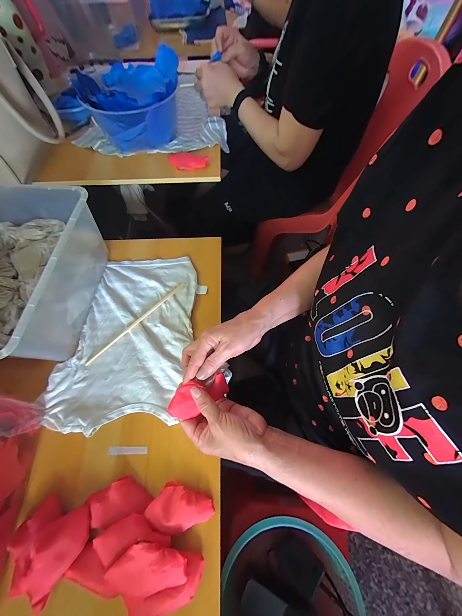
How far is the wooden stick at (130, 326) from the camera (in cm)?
44.3
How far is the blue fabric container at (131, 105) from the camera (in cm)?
57.3
